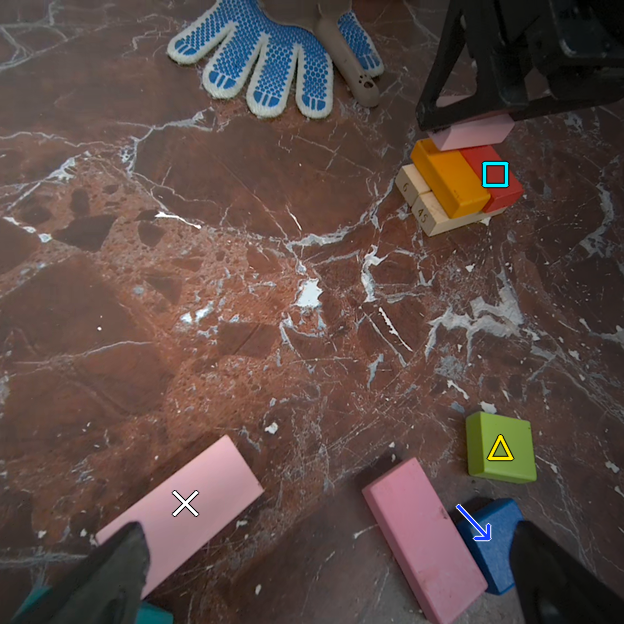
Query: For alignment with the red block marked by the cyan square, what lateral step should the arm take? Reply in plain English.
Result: Just about 4.8 inches right.
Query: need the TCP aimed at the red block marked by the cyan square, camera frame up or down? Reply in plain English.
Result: Up.
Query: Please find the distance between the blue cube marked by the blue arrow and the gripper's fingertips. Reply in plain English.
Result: I estimate 4.7 inches.
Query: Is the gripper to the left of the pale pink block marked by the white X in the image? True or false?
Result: false
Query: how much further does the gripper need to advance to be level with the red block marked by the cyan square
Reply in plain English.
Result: 8.6 inches along the approach axis.
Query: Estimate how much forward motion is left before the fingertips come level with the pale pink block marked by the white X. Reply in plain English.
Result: Close to 1.9 inches.
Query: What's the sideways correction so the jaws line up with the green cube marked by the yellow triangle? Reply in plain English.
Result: Roughly 3.7 inches right.
